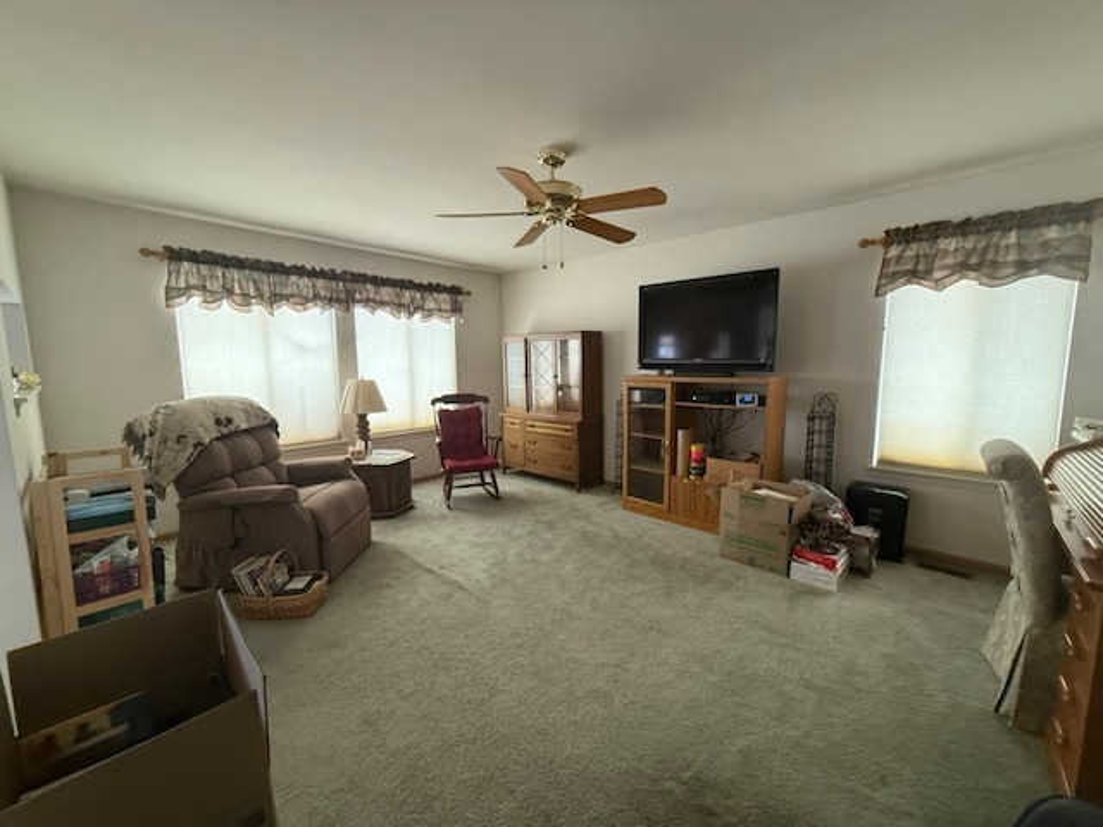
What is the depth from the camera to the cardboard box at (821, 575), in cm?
271.8
